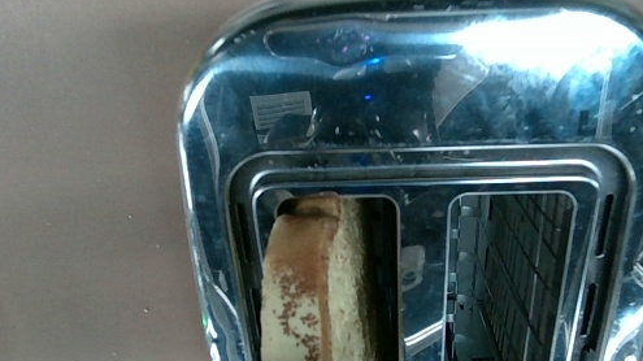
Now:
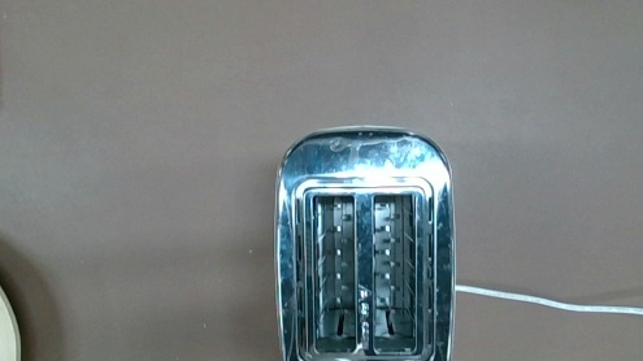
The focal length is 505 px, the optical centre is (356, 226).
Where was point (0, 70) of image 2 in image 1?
out of view
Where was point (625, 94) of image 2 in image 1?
out of view
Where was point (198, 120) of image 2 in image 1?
out of view
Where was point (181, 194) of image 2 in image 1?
[58, 101]
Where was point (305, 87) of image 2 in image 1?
out of view
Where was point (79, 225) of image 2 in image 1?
out of view
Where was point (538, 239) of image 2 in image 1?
out of view
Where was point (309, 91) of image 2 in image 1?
out of view
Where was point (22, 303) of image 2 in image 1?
out of view
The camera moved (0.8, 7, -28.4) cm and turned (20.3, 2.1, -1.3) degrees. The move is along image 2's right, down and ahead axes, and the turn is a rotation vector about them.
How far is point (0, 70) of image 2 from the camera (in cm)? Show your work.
Same point in image 1: out of view, so can't triangulate
Depth ≈ 59.9 cm
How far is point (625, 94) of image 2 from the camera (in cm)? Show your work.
Same point in image 1: out of view, so can't triangulate
Depth ≈ 59.0 cm
